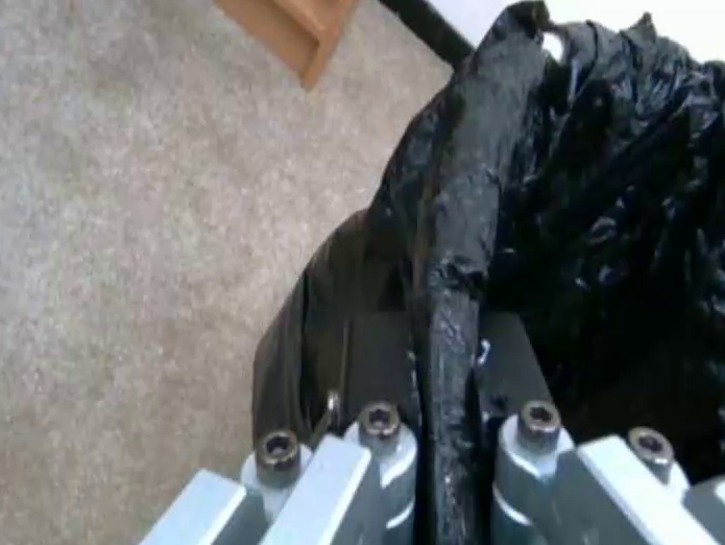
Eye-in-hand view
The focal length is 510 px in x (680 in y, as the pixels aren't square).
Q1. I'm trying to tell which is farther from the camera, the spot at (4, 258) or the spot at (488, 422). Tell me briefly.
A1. It's the spot at (4, 258).

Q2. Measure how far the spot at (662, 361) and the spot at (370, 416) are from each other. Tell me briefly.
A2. Best guess: 0.183 m.

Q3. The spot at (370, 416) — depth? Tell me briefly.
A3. Roughly 0.086 m.

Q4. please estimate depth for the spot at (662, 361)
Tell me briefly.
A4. The spot at (662, 361) sits about 0.215 m away.

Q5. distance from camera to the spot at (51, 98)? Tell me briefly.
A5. I'd say 0.473 m.

